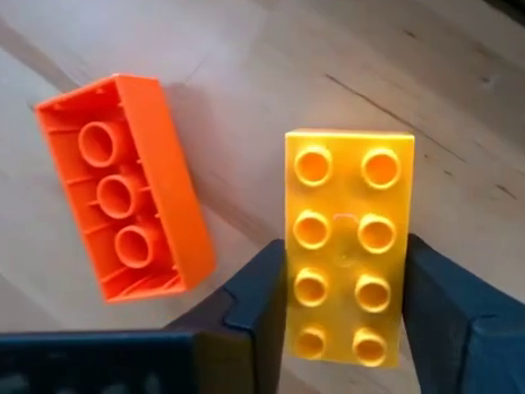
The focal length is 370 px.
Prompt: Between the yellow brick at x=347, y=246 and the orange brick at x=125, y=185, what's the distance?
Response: around 6.3 cm

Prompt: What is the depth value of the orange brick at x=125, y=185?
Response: around 10.1 cm

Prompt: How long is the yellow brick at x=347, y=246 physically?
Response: around 5.9 cm

